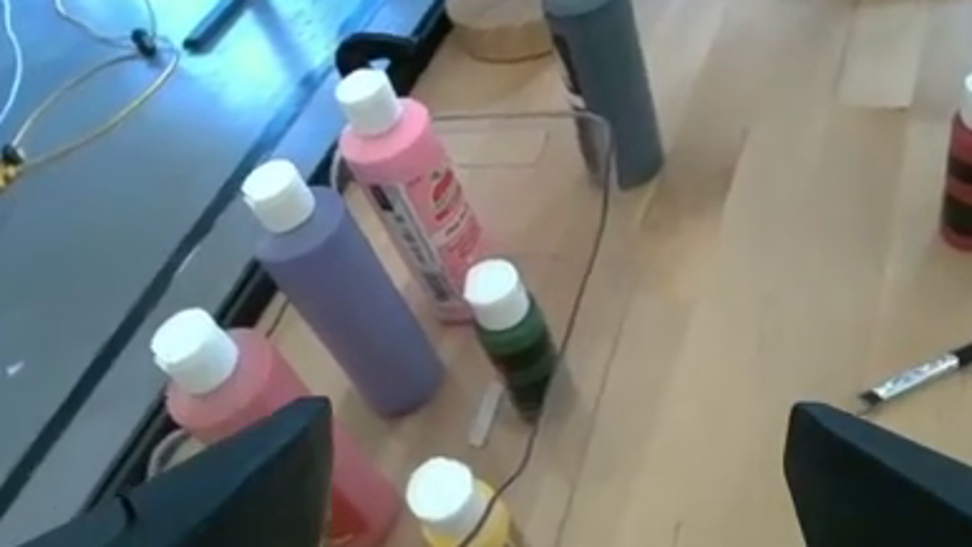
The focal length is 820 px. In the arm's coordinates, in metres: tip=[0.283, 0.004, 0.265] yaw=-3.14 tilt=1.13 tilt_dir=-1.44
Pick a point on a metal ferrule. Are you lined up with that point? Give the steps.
Metal ferrule: pixel (940, 364)
Going straight down, the gripper lands: below the image
Gap right in the image: about 0.144 m
Gap up in the image: about 0.180 m
Image right, in the arm's axes = (cos(yaw), sin(yaw)) = (cos(-3.14), sin(-3.14)) = (-1.000, -0.002)
Image up, in the arm's axes = (-sin(yaw), cos(yaw)) = (0.002, -1.000)
Move = gap right * image right + gap up * image up = 0.144 * (-1.000, -0.002) + 0.180 * (0.002, -1.000) = (-0.144, -0.180) m
Target = tip + move = (0.283, 0.004) + (-0.144, -0.180) = (0.139, -0.176) m
Distance to move = sqrt((-0.144)^2 + (-0.180)^2) = 0.231 m
Lined up (within 0.02 m)? 0.231 >= 0.02, so no
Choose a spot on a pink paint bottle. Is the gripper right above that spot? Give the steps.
Pink paint bottle: pixel (391, 149)
Going straight down, the gripper lands: below the image
Gap right in the image: about -0.094 m
Gap up in the image: about 0.268 m
Image right, in the arm's axes = (cos(yaw), sin(yaw)) = (cos(-3.14), sin(-3.14)) = (-1.000, -0.002)
Image up, in the arm's axes = (-sin(yaw), cos(yaw)) = (0.002, -1.000)
Move = gap right * image right + gap up * image up = -0.094 * (-1.000, -0.002) + 0.268 * (0.002, -1.000) = (0.095, -0.268) m
Target = tip + move = (0.283, 0.004) + (0.095, -0.268) = (0.378, -0.264) m
Distance to move = sqrt(0.095^2 + (-0.268)^2) = 0.284 m
Lined up (within 0.02 m)? 0.284 >= 0.02, so no
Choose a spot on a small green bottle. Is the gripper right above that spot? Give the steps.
Small green bottle: pixel (509, 321)
Going straight down, the gripper lands: below the image
Gap right in the image: about -0.048 m
Gap up in the image: about 0.189 m
Image right, in the arm's axes = (cos(yaw), sin(yaw)) = (cos(-3.14), sin(-3.14)) = (-1.000, -0.002)
Image up, in the arm's axes = (-sin(yaw), cos(yaw)) = (0.002, -1.000)
Move = gap right * image right + gap up * image up = -0.048 * (-1.000, -0.002) + 0.189 * (0.002, -1.000) = (0.048, -0.189) m
Target = tip + move = (0.283, 0.004) + (0.048, -0.189) = (0.331, -0.185) m
Distance to move = sqrt(0.048^2 + (-0.189)^2) = 0.195 m
Lined up (within 0.02 m)? 0.195 >= 0.02, so no
